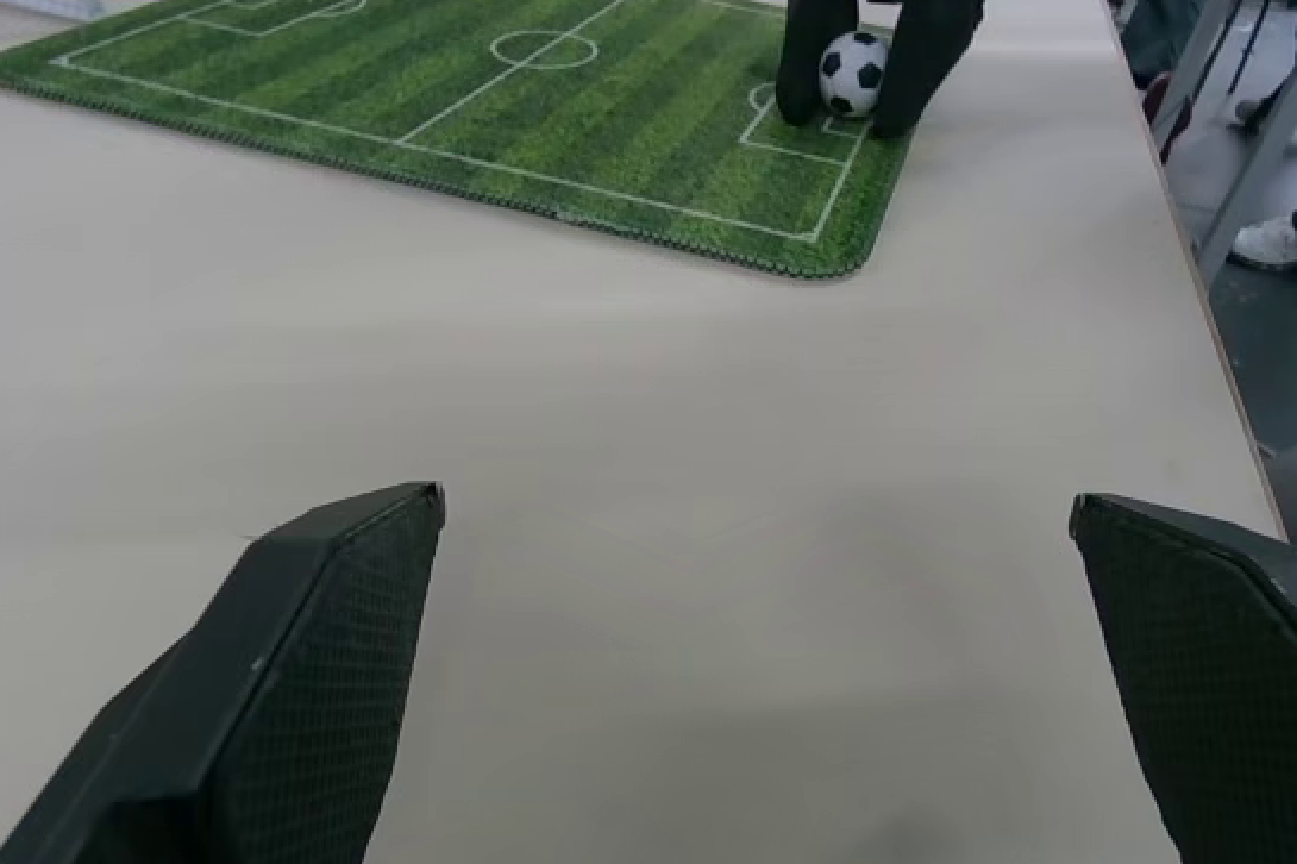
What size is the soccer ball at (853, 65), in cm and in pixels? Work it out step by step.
Actual size ≈ 2.3 cm
Endpoints: (840, 116), (862, 31)
Size in pixels = √((862 − 840)² + (116 − 31)²) = 88 px
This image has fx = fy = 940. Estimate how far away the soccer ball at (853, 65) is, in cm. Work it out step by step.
Depth = focal length × actual size ÷ size in pixels = 940 × 2.3 ÷ 88 = 24.6 cm
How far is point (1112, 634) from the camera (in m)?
0.10
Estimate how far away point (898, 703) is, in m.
0.12
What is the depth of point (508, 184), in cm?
21.0
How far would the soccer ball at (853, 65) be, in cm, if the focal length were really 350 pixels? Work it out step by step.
Depth = focal length × actual size ÷ size in pixels = 350 × 2.3 ÷ 88 = 9.1 cm
